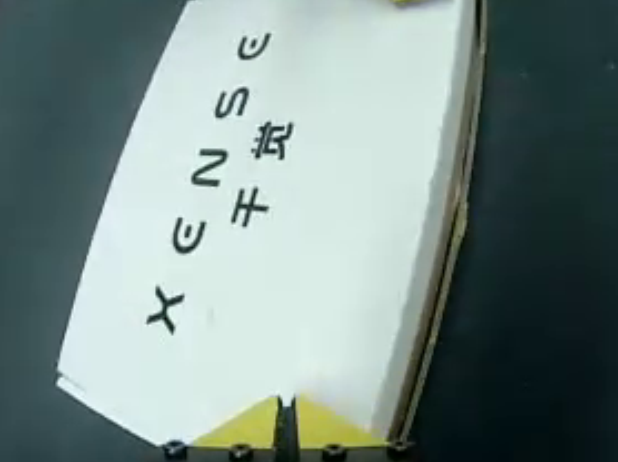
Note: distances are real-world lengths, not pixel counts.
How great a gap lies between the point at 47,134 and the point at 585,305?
349mm

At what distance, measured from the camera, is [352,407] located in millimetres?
119

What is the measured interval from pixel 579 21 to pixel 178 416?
242mm

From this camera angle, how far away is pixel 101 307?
0.17 m

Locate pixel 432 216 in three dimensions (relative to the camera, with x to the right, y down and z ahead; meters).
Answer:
(0.035, -0.004, 0.130)

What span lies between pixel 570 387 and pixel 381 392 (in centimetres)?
8.5

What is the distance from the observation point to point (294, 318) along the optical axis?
0.444 feet

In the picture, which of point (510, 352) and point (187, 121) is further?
point (187, 121)

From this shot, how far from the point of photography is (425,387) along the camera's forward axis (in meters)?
0.17

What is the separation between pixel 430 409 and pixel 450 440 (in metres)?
0.01

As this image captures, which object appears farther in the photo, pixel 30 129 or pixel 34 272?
pixel 30 129

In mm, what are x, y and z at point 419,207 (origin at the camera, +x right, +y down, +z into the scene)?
(31, -7, 130)

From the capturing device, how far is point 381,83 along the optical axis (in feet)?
0.49

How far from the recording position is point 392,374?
120 mm

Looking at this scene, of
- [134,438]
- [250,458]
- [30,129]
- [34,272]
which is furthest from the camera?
[30,129]

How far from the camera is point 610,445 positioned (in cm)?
13.5

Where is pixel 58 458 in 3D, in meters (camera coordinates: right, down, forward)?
(-0.145, 0.134, 0.223)

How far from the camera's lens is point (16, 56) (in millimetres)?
369

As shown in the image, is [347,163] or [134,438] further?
[134,438]

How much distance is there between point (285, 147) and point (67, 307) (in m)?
0.18

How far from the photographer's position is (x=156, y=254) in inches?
6.59

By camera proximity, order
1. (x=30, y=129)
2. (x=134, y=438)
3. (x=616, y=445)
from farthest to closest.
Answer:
(x=30, y=129) → (x=134, y=438) → (x=616, y=445)
